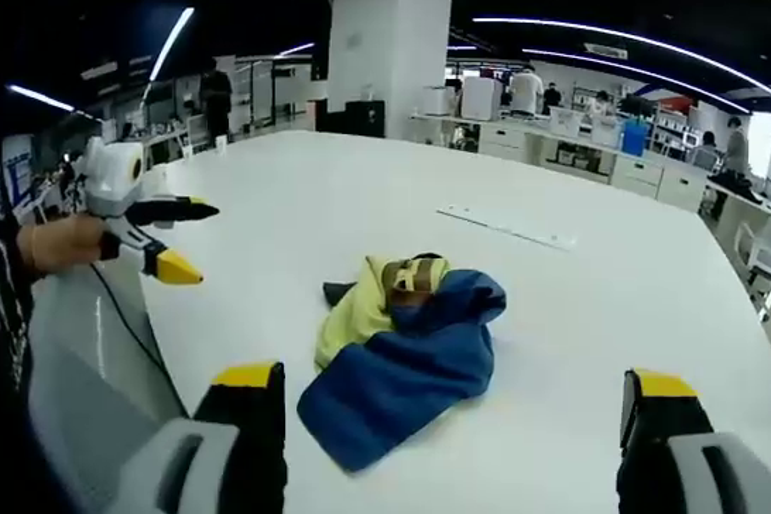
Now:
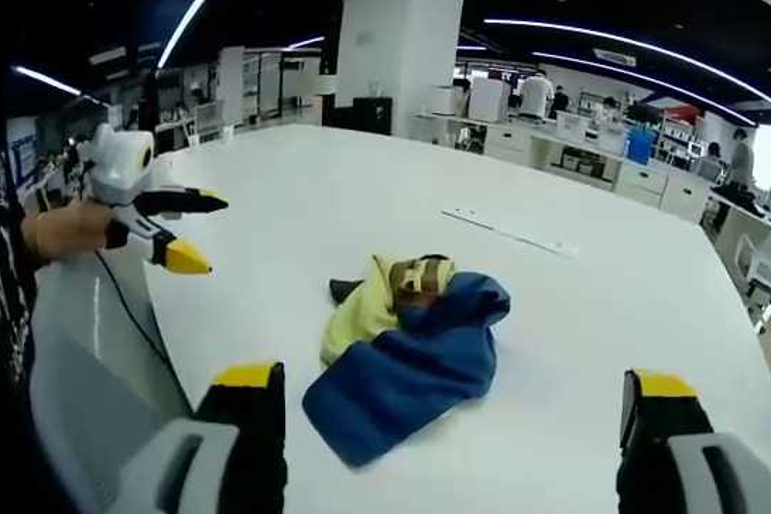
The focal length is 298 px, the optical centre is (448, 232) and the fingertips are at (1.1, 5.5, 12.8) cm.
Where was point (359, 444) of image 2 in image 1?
[354, 447]
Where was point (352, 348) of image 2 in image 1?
[345, 350]
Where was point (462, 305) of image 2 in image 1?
[456, 303]
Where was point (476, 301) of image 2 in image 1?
[470, 298]
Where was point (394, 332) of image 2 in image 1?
[387, 333]
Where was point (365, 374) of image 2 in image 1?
[359, 377]
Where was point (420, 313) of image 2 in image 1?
[413, 313]
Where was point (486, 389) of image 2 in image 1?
[484, 387]
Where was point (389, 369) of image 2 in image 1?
[383, 370]
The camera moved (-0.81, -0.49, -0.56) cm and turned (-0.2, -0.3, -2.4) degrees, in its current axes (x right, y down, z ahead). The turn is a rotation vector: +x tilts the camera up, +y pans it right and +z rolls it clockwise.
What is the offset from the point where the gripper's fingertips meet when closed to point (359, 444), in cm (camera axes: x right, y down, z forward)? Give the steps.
In image 1: (354, 447)
Lens distortion: too large to triangulate
Estimated depth ≈ 19.0 cm
Right of the camera ≈ -7.3 cm
Down from the camera ≈ 17.3 cm
Offset = (right, down, depth) - fingertips = (-7.3, 17.3, 19.0) - (1.1, 5.5, 12.8) = (-8.4, 11.8, 6.2) cm
Between the fingers? no
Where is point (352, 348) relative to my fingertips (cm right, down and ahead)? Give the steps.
In image 1: (345, 350)
Lens distortion: too large to triangulate
Estimated depth ≈ 24.3 cm
Right of the camera ≈ -8.7 cm
Down from the camera ≈ 10.4 cm
Offset = (right, down, depth) - fingertips = (-8.7, 10.4, 24.3) - (1.1, 5.5, 12.8) = (-9.8, 4.9, 11.5) cm
Between the fingers? no
